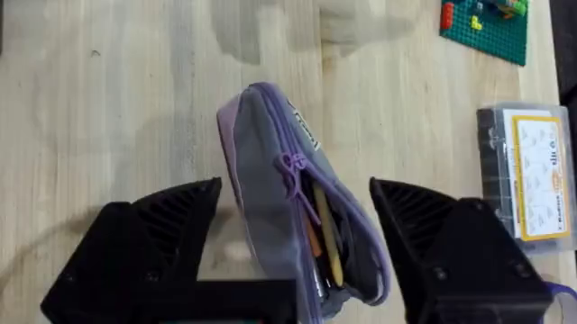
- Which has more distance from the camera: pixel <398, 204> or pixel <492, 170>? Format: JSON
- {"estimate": "pixel <492, 170>"}
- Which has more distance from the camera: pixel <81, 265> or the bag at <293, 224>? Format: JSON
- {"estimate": "bag at <293, 224>"}
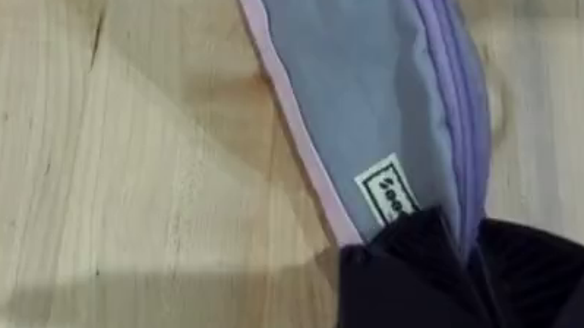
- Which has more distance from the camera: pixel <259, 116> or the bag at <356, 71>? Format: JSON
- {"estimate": "pixel <259, 116>"}
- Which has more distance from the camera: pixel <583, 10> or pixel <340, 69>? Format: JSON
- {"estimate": "pixel <583, 10>"}
